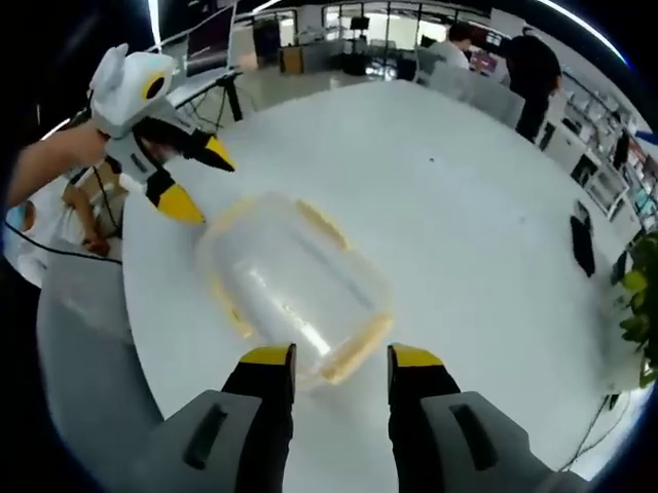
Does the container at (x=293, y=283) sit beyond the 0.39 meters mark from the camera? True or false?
false
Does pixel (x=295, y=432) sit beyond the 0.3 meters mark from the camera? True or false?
false
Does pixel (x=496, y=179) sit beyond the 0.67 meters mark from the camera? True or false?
false
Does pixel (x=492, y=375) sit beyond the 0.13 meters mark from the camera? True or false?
true
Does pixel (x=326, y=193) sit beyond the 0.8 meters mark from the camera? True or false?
false
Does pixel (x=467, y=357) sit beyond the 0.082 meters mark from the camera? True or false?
true
